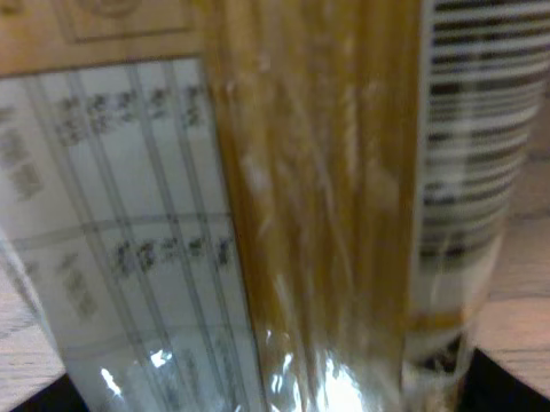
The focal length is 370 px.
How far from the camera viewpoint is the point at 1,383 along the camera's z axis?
4.61 inches

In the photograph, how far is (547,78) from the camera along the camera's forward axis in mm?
62

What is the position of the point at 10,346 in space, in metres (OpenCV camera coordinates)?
(-0.075, 0.040, 0.107)

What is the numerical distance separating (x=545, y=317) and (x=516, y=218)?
34mm

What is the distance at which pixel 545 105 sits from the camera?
6.5 centimetres

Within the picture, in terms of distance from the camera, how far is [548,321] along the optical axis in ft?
0.301

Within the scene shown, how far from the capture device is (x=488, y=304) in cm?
8.9

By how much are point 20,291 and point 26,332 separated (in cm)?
1.6

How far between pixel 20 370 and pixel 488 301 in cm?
13.3

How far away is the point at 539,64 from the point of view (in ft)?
0.201

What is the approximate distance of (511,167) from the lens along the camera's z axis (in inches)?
2.79

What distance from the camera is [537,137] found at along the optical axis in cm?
6.8

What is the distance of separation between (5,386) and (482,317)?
0.142 m

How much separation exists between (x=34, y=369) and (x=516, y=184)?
0.450 ft

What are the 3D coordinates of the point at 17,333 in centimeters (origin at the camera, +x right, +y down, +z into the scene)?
(-7.1, 3.5, 10.4)

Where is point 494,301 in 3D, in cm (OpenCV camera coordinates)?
(5.4, 2.3, 8.9)

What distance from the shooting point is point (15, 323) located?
0.102m
